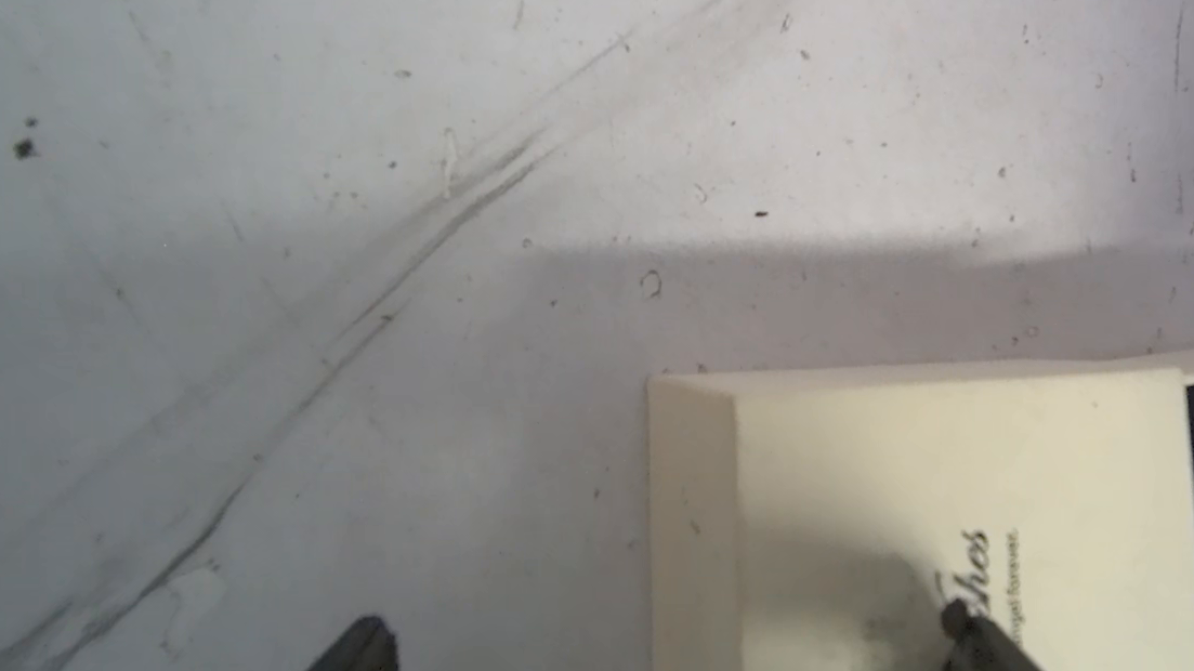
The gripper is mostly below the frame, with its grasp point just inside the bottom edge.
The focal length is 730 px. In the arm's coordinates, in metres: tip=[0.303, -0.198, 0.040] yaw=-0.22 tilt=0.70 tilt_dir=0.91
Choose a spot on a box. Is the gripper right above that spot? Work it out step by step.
Box: pixel (850, 507)
Spot straight below the gripper: (683, 660)
Gap right in the image ≈ 0.018 m
Gap up in the image ≈ 0.019 m
Image right, in the arm's axes = (cos(yaw), sin(yaw)) = (cos(-0.22), sin(-0.22)) = (0.976, -0.218)
Image up, in the arm's axes = (-sin(yaw), cos(yaw)) = (0.218, 0.976)
Move = gap right * image right + gap up * image up = 0.018 * (0.976, -0.218) + 0.019 * (0.218, 0.976) = (0.022, 0.015) m
New position = tip + move = (0.303, -0.198) + (0.022, 0.015) = (0.325, -0.183) m
Length of the move = sqrt(0.022^2 + 0.015^2) = 0.027 m
Lined up (within 0.02 m)? 0.027 >= 0.02, so no
